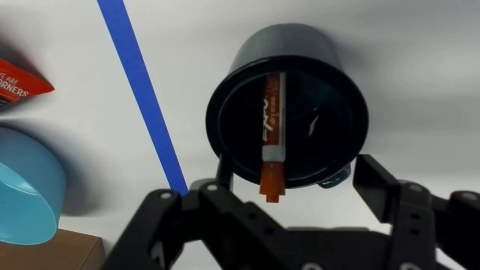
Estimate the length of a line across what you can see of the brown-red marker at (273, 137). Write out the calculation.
True size ~ 1.6 cm
Endpoints: (262, 137), (285, 138)
Size in the image = sqrt((285 - 262)**2 + (138 - 137)**2) = 23 px
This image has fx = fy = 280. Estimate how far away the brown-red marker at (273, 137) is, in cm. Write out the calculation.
Depth = focal length * true size / size in the image = 280 * 1.6 / 23 = 19.5 cm
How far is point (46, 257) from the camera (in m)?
0.42
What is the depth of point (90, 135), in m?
0.33
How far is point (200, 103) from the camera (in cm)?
28.1
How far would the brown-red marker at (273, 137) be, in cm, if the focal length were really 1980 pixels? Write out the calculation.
Depth = focal length * true size / size in the image = 1980 * 1.6 / 23 = 137.7 cm
